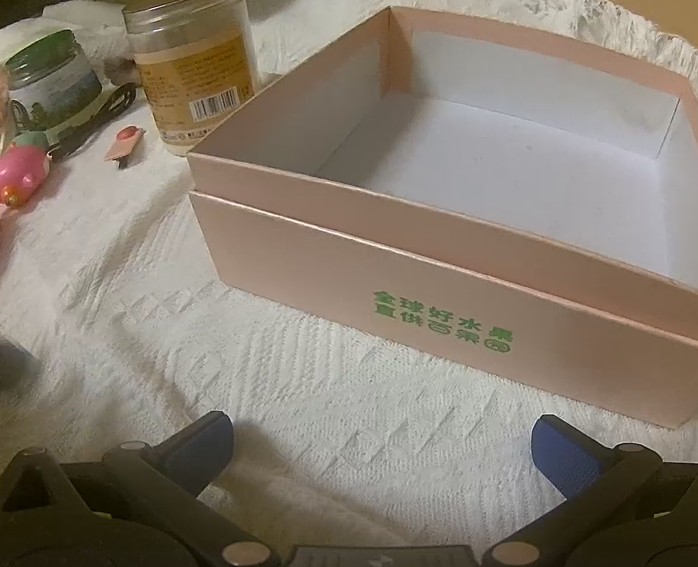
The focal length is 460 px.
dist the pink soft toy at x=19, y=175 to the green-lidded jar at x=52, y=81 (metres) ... 0.09
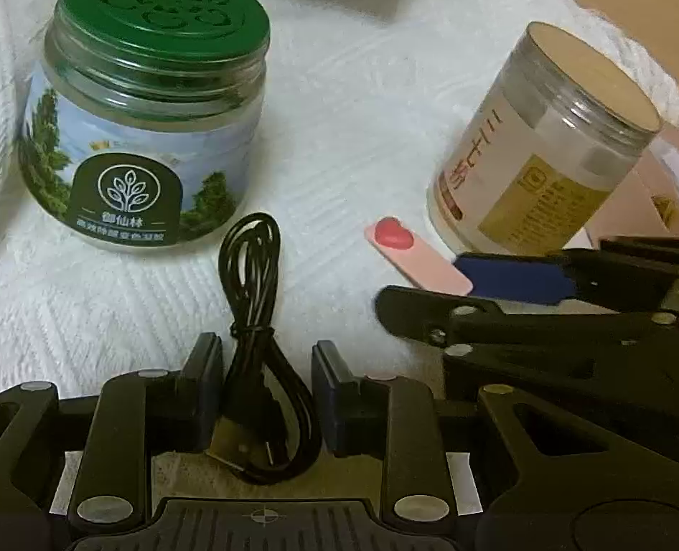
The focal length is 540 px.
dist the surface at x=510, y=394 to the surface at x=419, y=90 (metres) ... 0.26
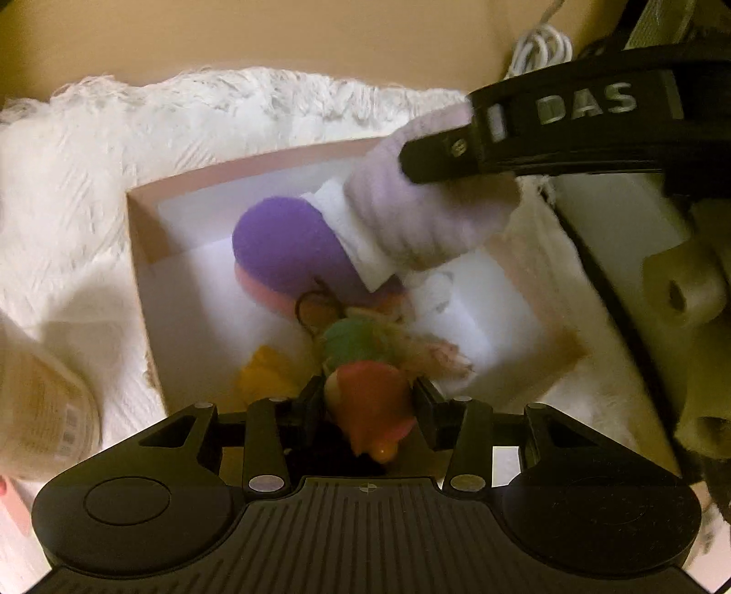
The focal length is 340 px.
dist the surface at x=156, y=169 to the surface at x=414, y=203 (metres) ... 0.18
